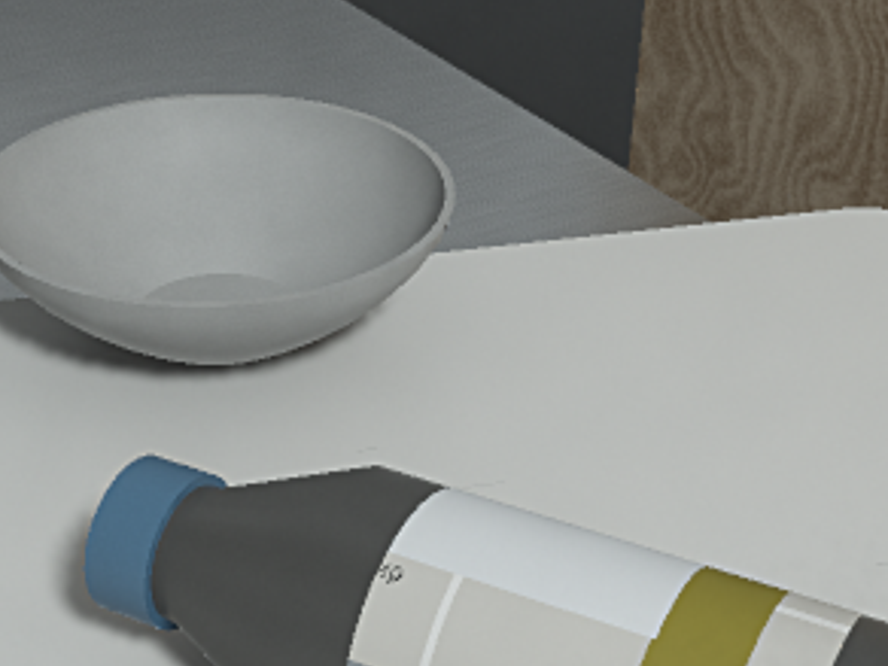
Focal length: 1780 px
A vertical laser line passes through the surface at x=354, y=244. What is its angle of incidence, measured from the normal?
39 deg

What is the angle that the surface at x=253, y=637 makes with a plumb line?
16 deg

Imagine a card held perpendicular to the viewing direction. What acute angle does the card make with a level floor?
60 deg

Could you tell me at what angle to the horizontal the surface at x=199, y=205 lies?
39 deg

